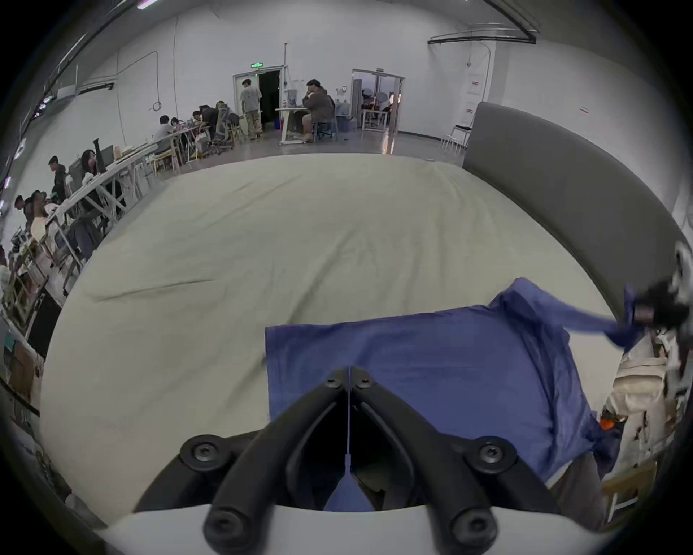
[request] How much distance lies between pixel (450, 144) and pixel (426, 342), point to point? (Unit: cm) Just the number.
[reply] 745.8
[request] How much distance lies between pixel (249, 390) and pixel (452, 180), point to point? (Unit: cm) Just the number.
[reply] 112.1
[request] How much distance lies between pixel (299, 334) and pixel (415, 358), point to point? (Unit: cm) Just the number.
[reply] 16.2
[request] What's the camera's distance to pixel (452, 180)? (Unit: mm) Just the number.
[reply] 869
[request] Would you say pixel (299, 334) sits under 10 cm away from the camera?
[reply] No.
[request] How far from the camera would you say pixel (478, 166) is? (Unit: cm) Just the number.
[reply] 99.9
